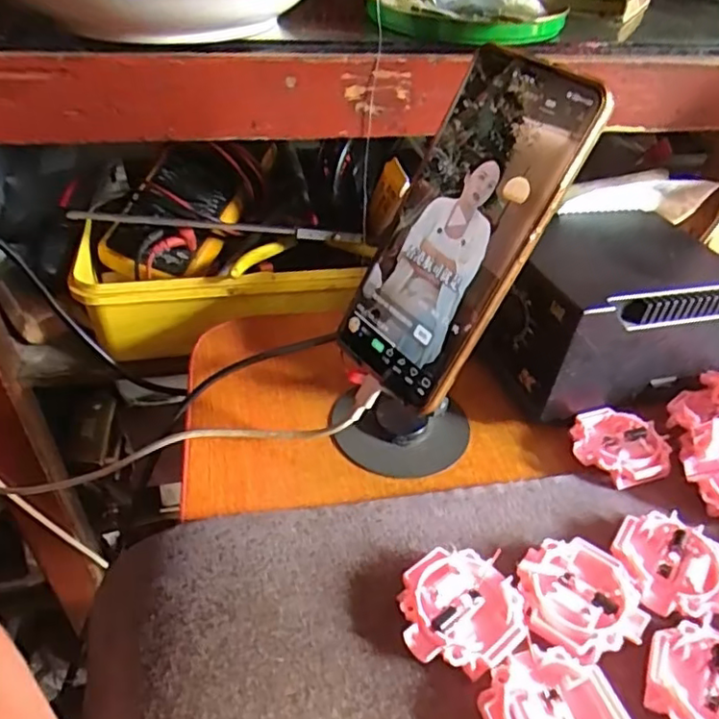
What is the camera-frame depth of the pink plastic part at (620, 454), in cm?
35.3
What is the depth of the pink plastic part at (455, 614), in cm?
27.1
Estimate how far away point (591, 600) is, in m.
0.272
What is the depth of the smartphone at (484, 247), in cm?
29.5
